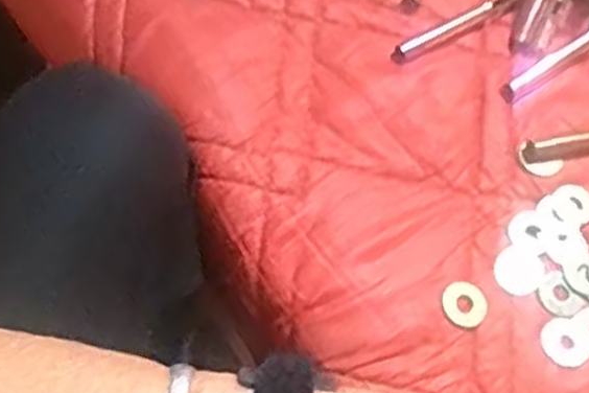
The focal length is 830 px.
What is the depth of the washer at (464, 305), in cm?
39.5
